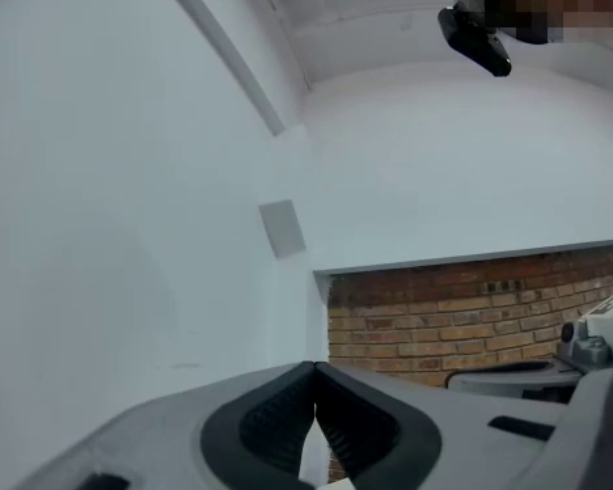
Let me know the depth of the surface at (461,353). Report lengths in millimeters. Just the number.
586
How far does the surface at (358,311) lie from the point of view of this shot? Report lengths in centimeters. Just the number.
83.4
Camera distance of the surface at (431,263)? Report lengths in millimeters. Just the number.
698
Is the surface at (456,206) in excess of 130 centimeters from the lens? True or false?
false
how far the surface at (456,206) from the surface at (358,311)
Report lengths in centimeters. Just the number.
62.2
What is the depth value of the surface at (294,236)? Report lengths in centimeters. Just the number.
80.2
